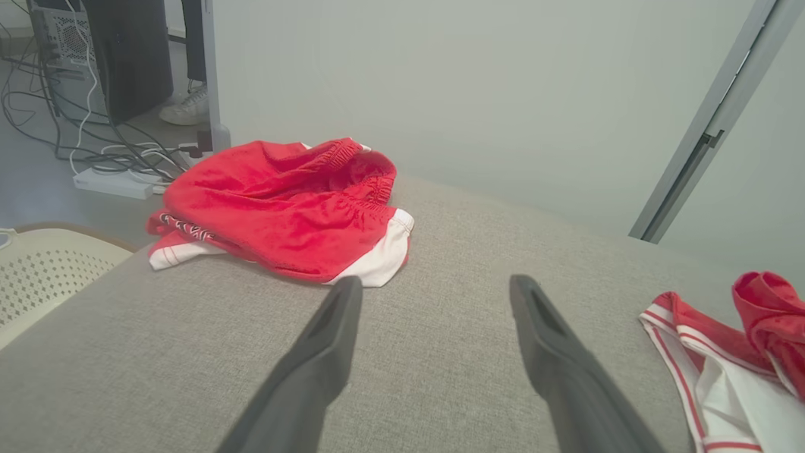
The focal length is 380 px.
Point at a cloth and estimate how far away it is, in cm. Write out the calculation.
Location: (275, 203)
Edge pixels: (164, 200), (410, 215)
Size in pixels = √((410 − 164)² + (215 − 200)²) = 246 px
Actual size ≈ 20.9 cm
Depth = focal length × actual size / size in pixels = 380 × 20.9 / 246 = 32.3 cm
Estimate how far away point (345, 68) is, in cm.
74.9
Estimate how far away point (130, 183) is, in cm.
115.8
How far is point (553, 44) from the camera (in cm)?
65.6
